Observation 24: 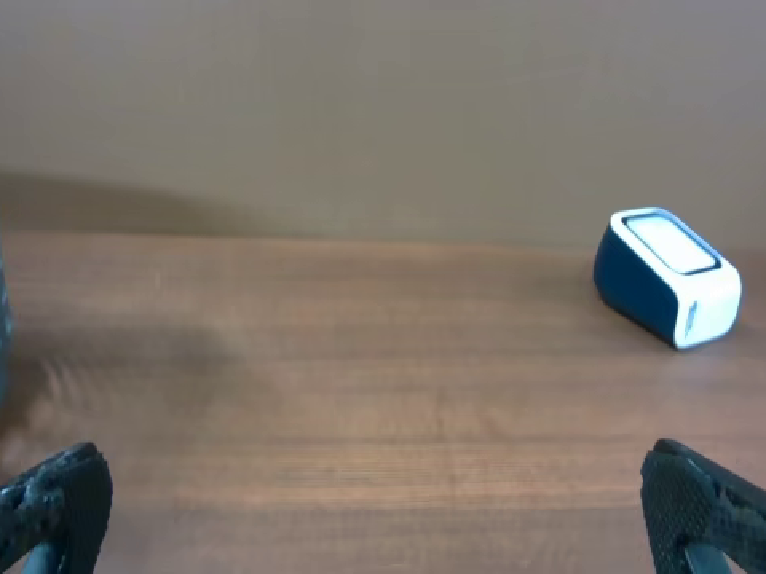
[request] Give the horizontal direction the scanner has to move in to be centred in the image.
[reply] Left.
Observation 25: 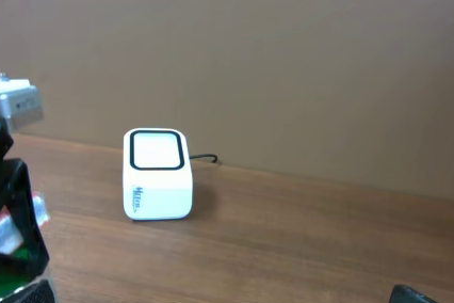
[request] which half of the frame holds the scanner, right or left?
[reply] Left.
